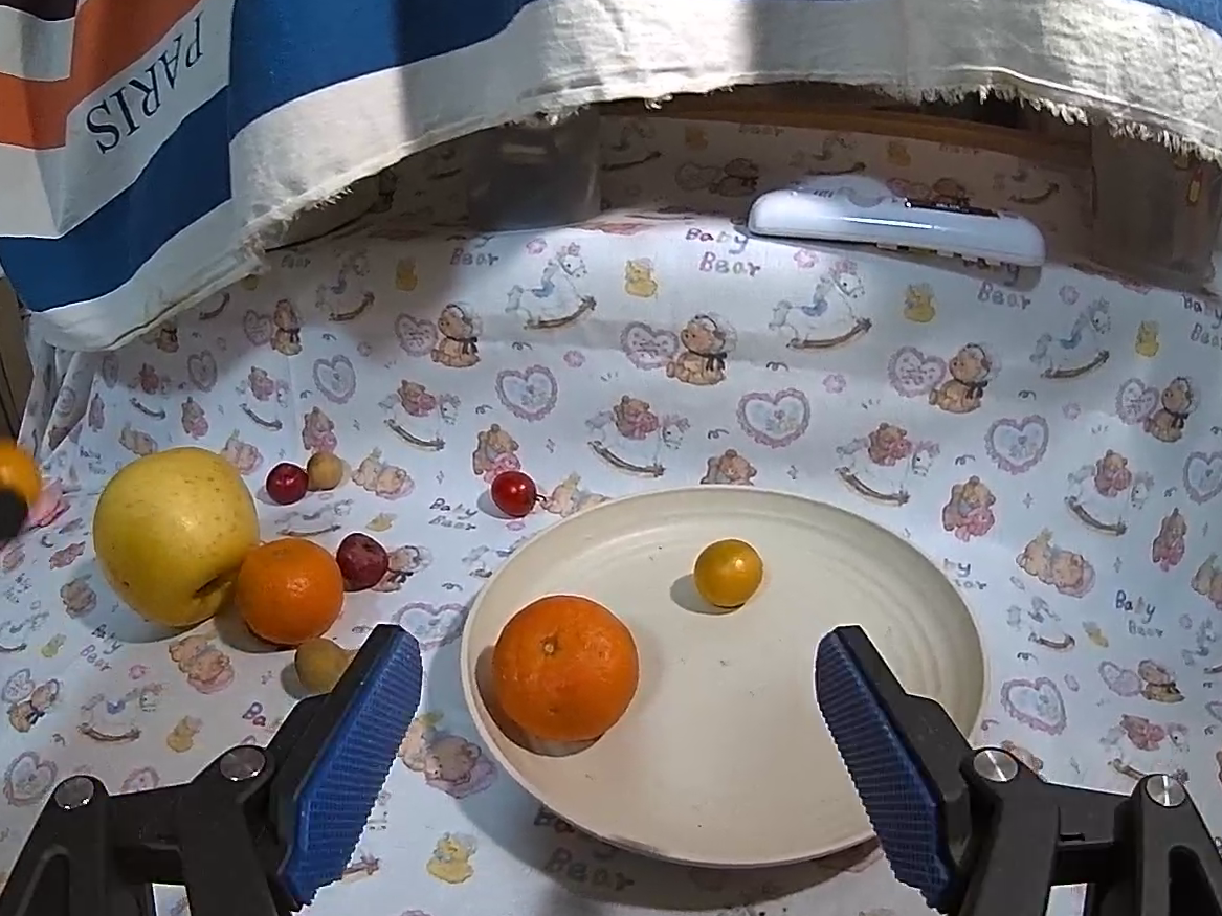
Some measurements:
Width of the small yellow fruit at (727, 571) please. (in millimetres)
29 millimetres
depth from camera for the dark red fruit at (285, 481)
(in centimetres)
36.2 centimetres
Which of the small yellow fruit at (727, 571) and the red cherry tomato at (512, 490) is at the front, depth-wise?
the small yellow fruit
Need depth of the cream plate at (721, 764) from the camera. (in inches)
7.9 inches
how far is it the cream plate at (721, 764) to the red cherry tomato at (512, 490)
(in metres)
0.191 metres
